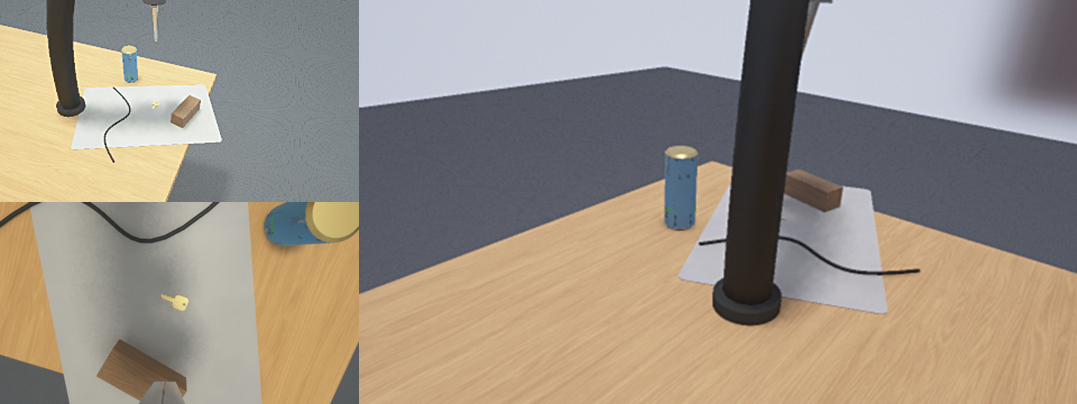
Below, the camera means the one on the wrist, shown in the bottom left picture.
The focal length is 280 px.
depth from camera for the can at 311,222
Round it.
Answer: The depth is 10 in.
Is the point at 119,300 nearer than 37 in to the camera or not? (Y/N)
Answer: Y.
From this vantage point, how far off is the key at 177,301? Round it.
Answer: The camera is 15 in from the key at 177,301.
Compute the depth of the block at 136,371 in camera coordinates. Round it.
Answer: Around 14 in.
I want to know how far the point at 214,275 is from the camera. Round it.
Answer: I'd estimate 15 in.
